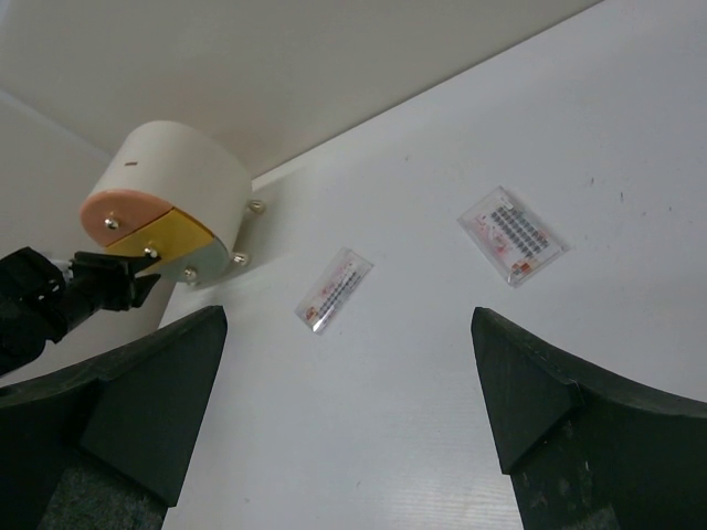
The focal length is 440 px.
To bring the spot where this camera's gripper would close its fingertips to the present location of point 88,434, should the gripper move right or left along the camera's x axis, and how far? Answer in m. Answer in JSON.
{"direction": "left", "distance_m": 0.043}

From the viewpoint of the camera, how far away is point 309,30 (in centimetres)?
64.9

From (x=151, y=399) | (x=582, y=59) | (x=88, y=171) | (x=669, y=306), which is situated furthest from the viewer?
(x=88, y=171)

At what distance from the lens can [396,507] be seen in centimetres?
39.3

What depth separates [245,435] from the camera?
56.0cm

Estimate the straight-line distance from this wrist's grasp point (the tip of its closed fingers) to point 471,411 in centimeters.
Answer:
29.2

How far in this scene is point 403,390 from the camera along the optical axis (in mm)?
450

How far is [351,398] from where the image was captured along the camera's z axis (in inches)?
19.14

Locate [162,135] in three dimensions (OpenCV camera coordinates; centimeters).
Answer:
(-33.0, -20.8, 70.8)

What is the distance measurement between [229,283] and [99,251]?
311mm

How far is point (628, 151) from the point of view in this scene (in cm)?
43.0

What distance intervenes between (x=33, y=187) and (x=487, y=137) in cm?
82.5

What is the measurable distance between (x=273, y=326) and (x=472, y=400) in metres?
0.336

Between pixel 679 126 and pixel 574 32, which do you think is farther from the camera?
pixel 574 32

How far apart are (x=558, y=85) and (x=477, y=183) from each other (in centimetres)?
15.9

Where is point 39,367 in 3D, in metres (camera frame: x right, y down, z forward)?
(-0.565, 0.184, 0.746)

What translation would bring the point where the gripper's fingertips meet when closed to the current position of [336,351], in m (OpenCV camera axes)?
(-0.028, 0.092, 0.387)

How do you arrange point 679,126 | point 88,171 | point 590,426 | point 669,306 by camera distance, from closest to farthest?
1. point 590,426
2. point 669,306
3. point 679,126
4. point 88,171

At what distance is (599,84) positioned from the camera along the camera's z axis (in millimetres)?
496

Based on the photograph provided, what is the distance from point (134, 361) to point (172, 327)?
26 millimetres

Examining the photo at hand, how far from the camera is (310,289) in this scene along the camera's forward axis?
0.628 metres

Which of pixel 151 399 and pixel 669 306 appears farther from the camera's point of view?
pixel 669 306

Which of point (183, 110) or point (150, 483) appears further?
point (183, 110)

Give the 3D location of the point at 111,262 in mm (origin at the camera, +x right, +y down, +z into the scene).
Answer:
(-370, 1, 630)

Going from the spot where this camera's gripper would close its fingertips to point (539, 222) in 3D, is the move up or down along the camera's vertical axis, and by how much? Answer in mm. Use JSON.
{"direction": "up", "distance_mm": 60}

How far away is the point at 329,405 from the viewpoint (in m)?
0.500

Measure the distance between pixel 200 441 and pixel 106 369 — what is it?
23.61 inches
